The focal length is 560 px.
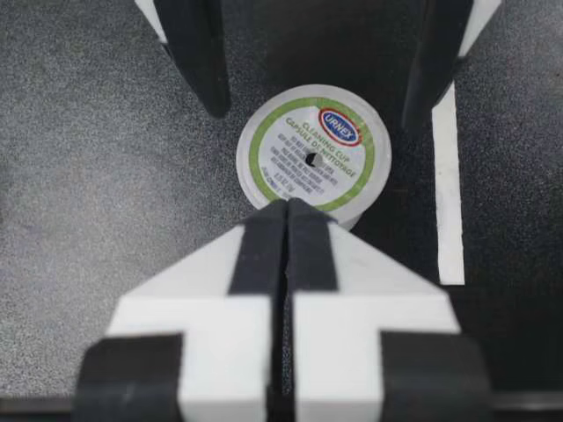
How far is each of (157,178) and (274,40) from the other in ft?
0.26

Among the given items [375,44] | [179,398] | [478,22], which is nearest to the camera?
[179,398]

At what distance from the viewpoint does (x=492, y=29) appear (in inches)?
9.13

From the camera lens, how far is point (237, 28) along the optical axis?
247 mm

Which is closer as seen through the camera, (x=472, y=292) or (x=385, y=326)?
(x=385, y=326)

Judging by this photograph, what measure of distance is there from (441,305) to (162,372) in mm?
35

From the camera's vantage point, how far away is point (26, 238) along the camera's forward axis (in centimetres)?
23.0

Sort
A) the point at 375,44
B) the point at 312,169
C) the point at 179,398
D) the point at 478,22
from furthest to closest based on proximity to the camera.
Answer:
the point at 375,44 > the point at 312,169 > the point at 478,22 > the point at 179,398

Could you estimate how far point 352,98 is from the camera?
0.611 ft

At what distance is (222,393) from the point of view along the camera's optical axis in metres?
0.06

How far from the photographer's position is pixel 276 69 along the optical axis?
23.8cm

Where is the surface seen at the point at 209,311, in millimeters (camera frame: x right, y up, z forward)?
(-9, -12, 70)

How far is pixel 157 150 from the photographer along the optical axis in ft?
0.77

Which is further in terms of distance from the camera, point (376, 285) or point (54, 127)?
point (54, 127)

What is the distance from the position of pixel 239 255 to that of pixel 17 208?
18.0cm

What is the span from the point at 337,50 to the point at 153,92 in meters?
0.08

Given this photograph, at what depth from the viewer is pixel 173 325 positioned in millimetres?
68

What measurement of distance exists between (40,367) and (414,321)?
0.19 meters

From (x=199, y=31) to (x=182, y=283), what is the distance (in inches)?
2.84

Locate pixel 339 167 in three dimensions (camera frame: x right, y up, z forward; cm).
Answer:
(1.9, 1.6, 17.9)

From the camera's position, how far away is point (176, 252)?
0.22m

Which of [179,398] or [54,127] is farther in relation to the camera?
[54,127]

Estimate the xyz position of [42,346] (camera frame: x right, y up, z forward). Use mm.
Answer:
(-91, -49, 216)
